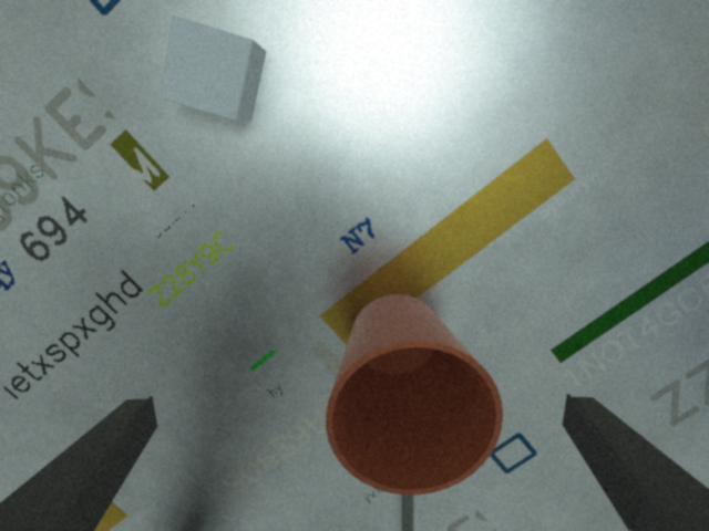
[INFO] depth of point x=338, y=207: 273 millimetres.
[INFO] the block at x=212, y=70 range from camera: 218 millimetres.
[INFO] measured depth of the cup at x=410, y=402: 274 millimetres.
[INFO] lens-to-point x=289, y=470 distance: 322 millimetres.
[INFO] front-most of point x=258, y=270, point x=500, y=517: Point x=258, y=270.
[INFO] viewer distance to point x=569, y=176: 269 millimetres.
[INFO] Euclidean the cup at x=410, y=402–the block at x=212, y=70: 200 millimetres.
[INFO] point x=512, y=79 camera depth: 254 millimetres.
